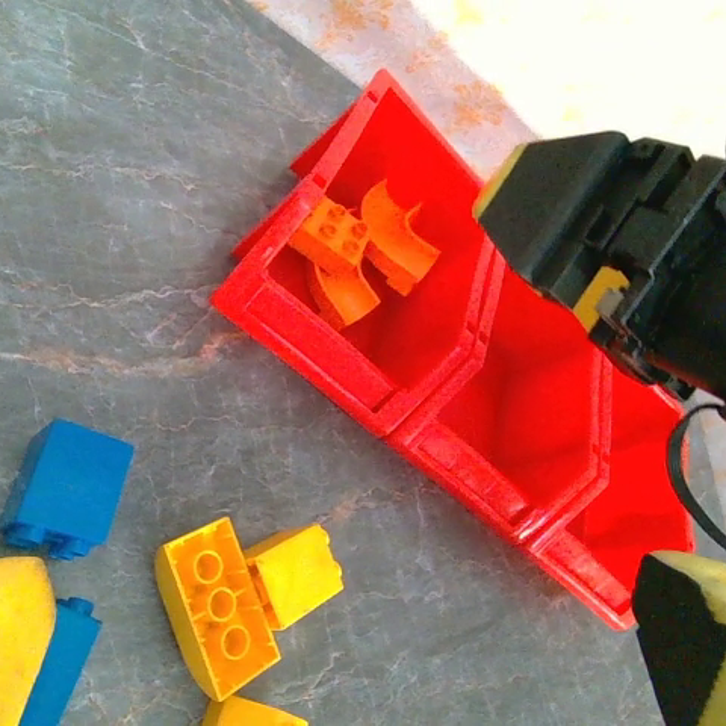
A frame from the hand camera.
Operator: What advance is still needed to bring the fingertips level with the blue brick at pixel x=67, y=487, in metres? Format: JSON
Robot: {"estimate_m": 0.100}
Operator: Is the gripper currently to the right of the blue brick at pixel x=67, y=487, so that it must move left? Format: JSON
Robot: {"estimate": true}
